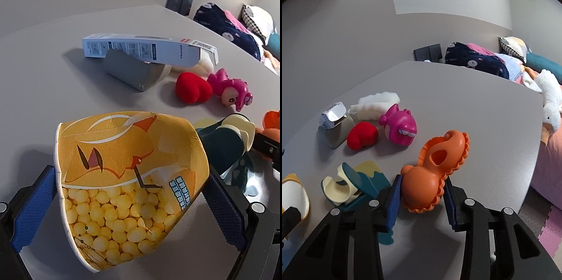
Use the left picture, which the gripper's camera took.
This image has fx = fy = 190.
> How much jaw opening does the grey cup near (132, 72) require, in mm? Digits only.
30
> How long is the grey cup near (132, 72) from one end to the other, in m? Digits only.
0.070
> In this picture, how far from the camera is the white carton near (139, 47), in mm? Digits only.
195
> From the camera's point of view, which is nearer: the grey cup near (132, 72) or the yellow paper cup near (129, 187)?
yellow paper cup
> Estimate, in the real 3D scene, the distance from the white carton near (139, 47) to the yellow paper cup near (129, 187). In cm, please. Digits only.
15.0
